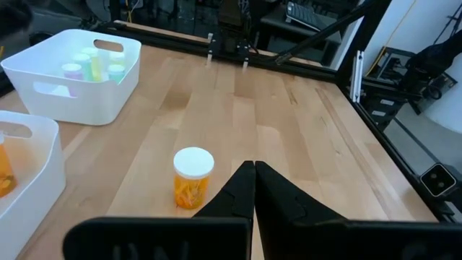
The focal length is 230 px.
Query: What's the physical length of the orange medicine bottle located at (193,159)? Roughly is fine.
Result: It's 3 inches long.
